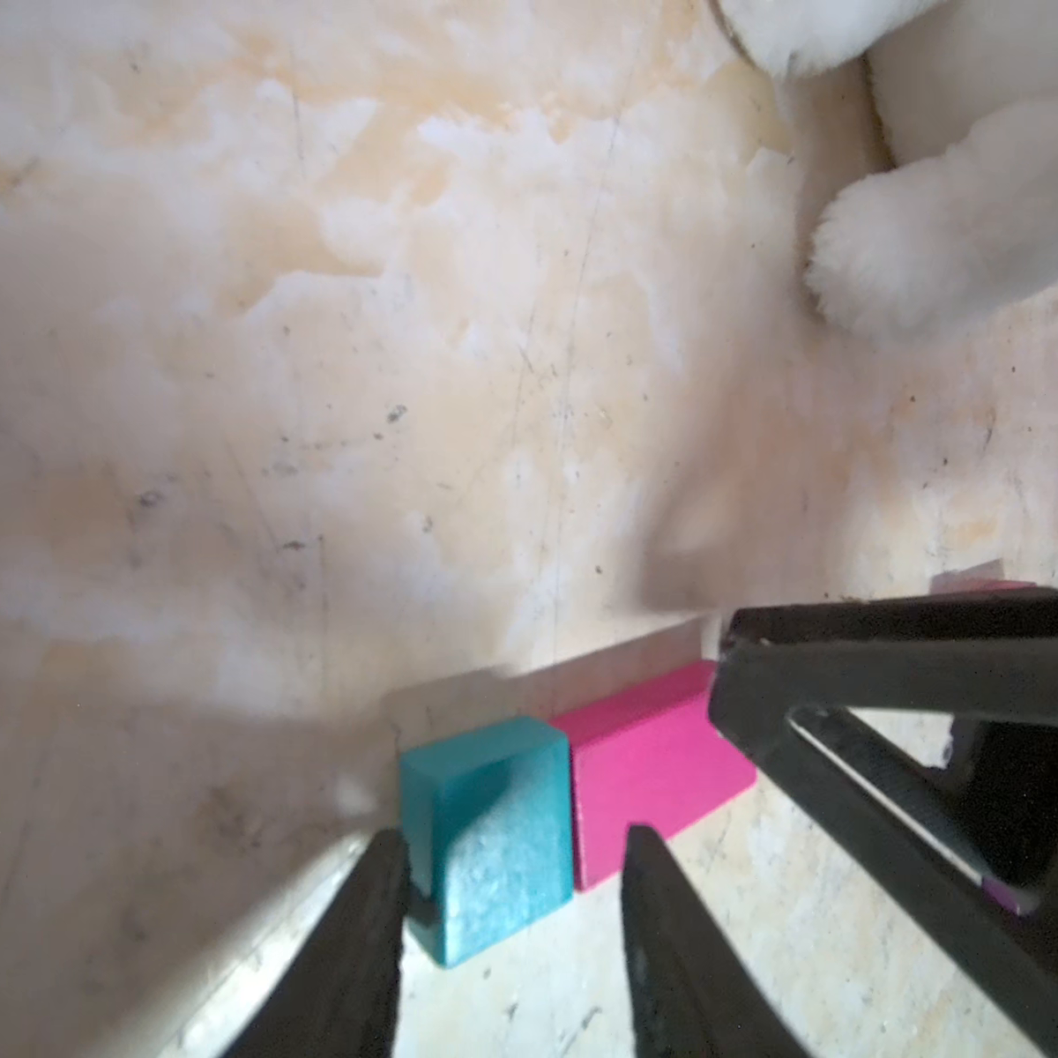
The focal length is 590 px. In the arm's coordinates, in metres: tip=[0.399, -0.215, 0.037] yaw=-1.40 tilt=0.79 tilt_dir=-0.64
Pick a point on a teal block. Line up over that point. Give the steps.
Teal block: pixel (484, 825)
Going straight down, the gripper lands at: (480, 840)
Offset right in the image ≈ 0.000 m
Offset up in the image ≈ 0.002 m
Image right, in the arm's axes = (cos(yaw), sin(yaw)) = (cos(-1.40), sin(-1.40)) = (0.170, -0.985)
Image up, in the arm's axes = (-sin(yaw), cos(yaw)) = (0.985, 0.170)
Move = offset right × image right + offset up × image up = 0.000 × (0.170, -0.985) + 0.002 × (0.985, 0.170) = (0.002, 0.000) m
Goal = tip + move = (0.399, -0.215) + (0.002, 0.000) = (0.401, -0.215) m
Length of the move = √(0.002² + 0.000²) = 0.002 m
Lined up to begin with (within 0.02 m)? 0.002 < 0.02, so yes
